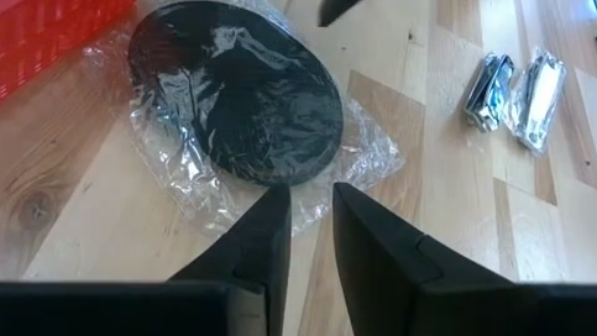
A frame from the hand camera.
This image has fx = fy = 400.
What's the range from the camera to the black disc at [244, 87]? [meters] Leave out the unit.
0.17
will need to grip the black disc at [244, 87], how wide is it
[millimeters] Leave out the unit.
100
